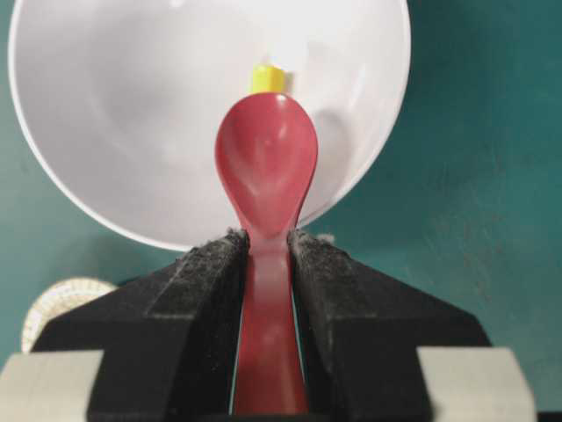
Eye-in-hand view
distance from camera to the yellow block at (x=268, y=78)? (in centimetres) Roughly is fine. 24 centimeters from the camera.
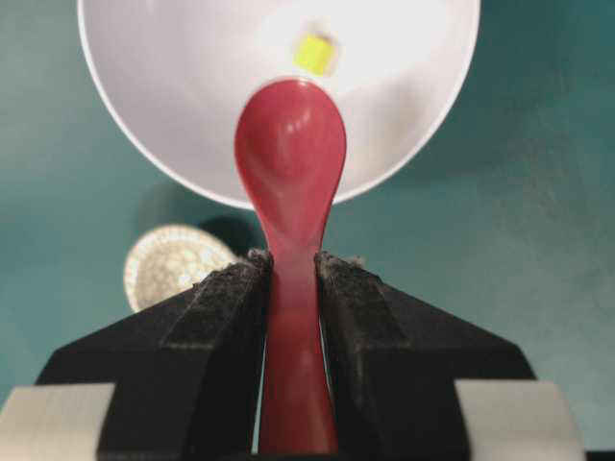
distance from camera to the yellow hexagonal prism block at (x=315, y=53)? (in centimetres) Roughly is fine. 28 centimeters from the camera.
